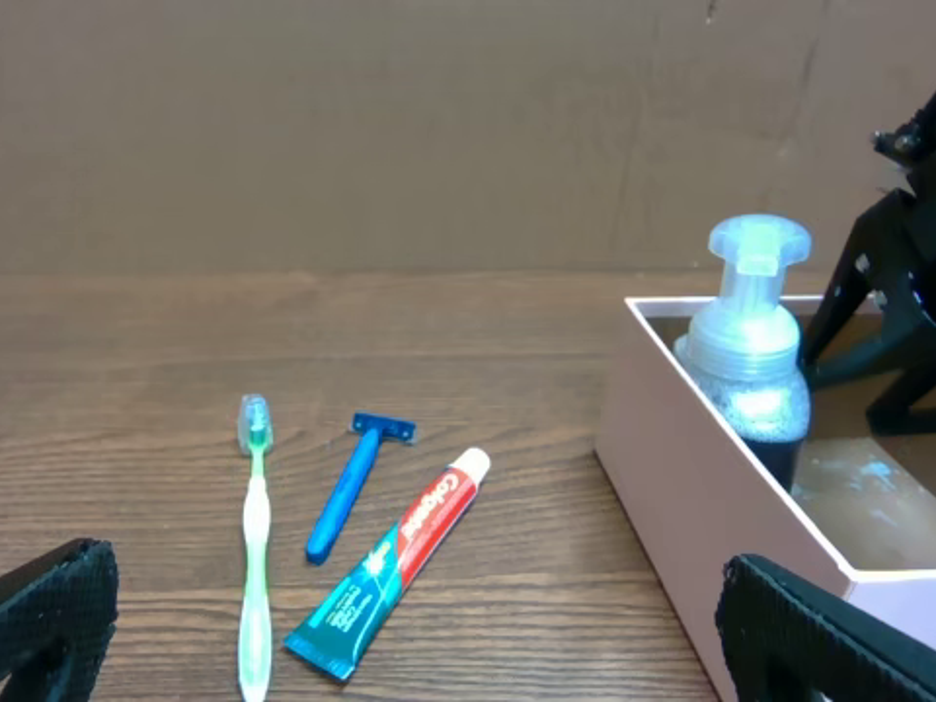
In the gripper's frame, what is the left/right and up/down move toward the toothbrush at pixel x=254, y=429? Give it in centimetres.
Left by 9.3 cm, down by 13.1 cm
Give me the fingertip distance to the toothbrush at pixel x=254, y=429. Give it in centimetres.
Approximately 29.1 cm
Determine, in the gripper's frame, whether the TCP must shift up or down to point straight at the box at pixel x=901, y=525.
Down
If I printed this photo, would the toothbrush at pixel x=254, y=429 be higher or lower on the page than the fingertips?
Higher
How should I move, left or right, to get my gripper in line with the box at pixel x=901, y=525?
Right
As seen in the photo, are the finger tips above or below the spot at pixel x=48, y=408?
Below
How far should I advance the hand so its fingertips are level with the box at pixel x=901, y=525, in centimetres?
Approximately 19.1 cm
